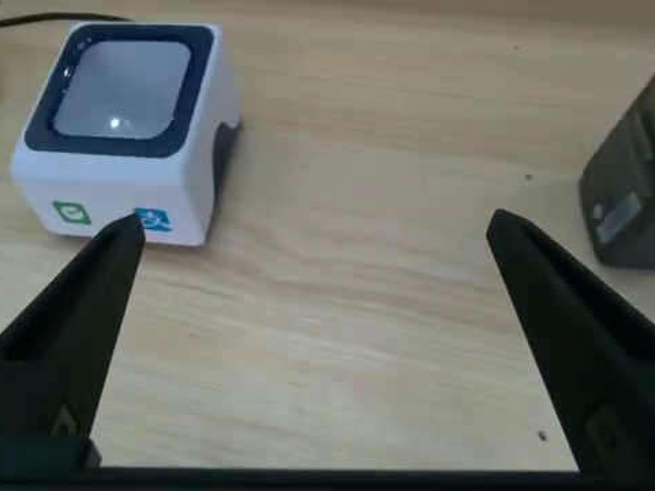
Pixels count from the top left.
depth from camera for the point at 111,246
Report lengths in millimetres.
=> 101 mm or so.
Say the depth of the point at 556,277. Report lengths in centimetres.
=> 10.0 cm or so.
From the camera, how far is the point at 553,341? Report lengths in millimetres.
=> Estimated at 97 mm.
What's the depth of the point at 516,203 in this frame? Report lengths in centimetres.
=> Estimated at 29.2 cm.
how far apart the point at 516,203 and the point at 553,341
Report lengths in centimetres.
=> Best guess: 21.3 cm.
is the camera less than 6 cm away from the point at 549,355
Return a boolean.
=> False
